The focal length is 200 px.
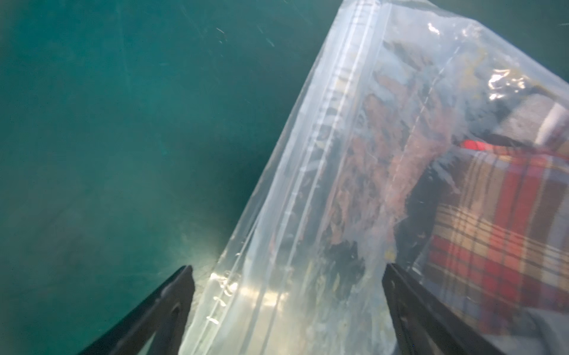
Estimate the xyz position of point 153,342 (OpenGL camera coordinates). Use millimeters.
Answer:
(-53, -63, -81)

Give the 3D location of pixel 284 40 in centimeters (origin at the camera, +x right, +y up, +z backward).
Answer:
(0.1, 10.9, -17.2)

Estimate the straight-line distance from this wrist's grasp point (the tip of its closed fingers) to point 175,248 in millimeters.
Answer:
97

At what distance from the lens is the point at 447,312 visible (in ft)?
0.220

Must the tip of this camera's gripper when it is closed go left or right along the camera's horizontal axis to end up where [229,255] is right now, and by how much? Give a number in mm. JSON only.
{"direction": "left", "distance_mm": 41}

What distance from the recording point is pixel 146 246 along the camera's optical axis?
147mm

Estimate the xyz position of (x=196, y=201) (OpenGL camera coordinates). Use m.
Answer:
(-0.068, -0.018, -0.155)

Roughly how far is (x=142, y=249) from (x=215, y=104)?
4.59 inches

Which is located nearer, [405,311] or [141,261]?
[405,311]

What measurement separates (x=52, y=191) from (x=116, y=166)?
1.85 inches

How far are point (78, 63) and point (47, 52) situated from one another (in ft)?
0.080

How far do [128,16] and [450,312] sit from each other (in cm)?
25.9

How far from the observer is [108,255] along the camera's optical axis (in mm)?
144

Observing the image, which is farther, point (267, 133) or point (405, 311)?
point (267, 133)

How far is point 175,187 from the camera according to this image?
0.154 m

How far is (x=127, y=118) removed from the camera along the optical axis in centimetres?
15.2

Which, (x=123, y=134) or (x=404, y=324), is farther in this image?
(x=123, y=134)

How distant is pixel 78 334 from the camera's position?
0.448 ft

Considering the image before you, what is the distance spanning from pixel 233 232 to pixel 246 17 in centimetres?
17.0

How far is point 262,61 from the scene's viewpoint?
16.9cm

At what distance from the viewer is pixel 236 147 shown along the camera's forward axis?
0.531 feet

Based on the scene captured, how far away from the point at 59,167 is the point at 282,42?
0.640 ft

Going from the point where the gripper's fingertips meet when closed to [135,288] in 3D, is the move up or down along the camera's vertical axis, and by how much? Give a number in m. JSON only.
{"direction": "down", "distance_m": 0.025}

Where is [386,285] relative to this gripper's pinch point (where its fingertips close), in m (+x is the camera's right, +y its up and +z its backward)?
(0.049, 0.001, -0.001)

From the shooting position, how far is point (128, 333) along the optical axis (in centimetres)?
6.1
